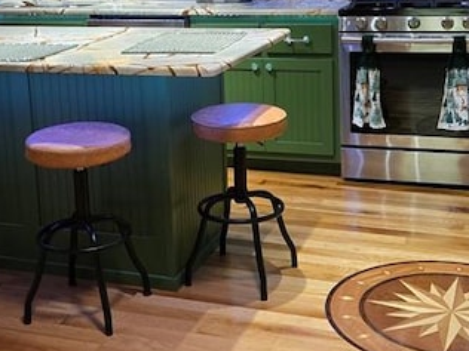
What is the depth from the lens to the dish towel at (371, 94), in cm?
455.1
